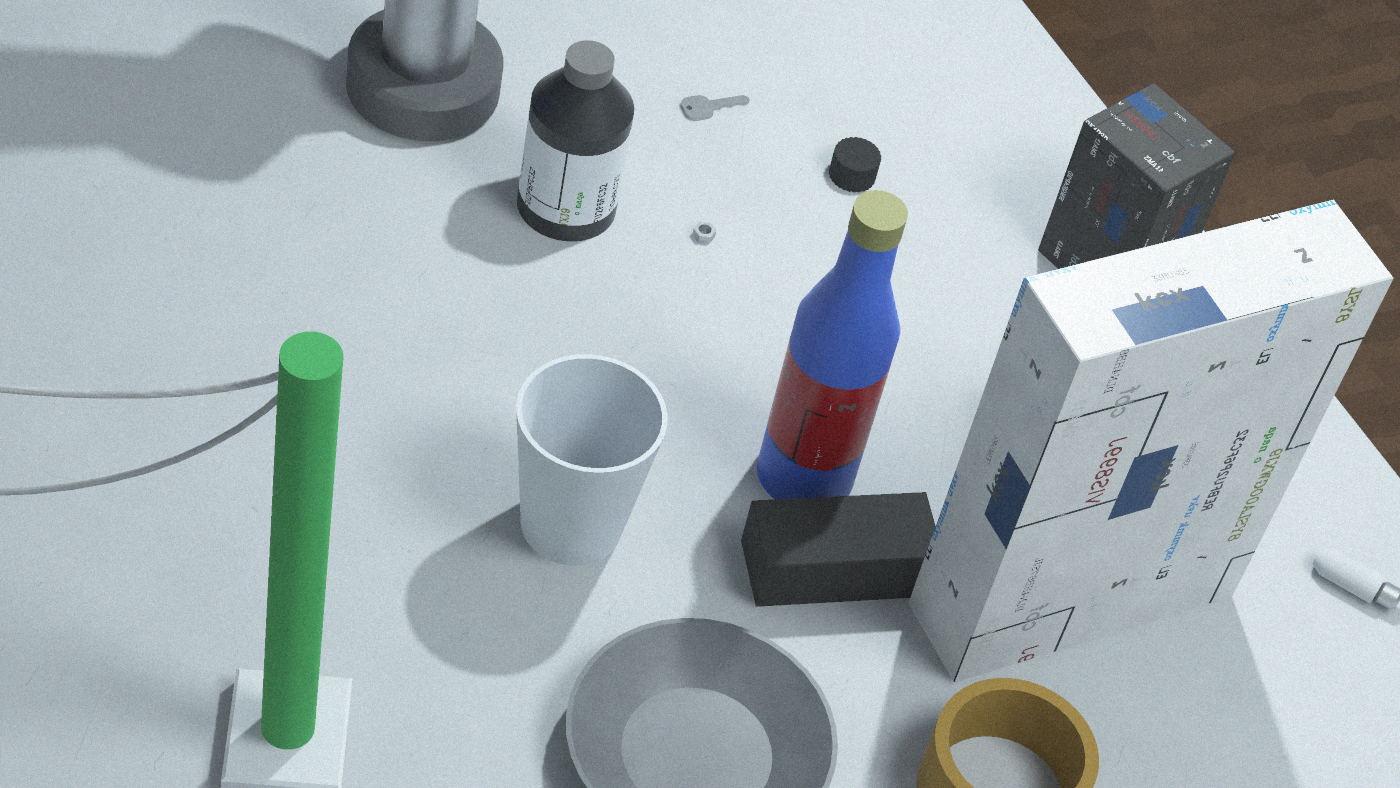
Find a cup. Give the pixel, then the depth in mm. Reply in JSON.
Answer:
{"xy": [584, 432], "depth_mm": 1600}

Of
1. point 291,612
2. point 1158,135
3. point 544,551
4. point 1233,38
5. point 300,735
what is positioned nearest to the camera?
point 291,612

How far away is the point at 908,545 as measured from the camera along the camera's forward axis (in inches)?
62.60

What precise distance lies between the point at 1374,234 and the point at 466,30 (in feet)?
5.152

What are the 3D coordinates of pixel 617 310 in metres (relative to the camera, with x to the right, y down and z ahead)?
(-0.052, -0.052, 1.727)

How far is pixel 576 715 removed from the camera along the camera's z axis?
59.18 inches

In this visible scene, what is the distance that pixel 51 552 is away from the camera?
154.8 centimetres

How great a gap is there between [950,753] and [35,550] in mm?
523

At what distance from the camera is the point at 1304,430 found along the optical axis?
5.008 ft

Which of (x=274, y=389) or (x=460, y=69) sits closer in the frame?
(x=274, y=389)

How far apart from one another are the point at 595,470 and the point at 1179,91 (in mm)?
1795

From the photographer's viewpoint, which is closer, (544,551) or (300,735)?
(300,735)

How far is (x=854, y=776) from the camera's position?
153.2 centimetres

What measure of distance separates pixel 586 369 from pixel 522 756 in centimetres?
22.3

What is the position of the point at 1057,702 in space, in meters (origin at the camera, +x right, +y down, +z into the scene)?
(0.198, 0.171, 1.525)

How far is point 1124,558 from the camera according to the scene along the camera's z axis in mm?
1553

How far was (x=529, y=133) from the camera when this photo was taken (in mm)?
1716

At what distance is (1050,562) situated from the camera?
151.7cm

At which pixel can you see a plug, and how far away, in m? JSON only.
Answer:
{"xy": [1356, 577], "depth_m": 1.655}
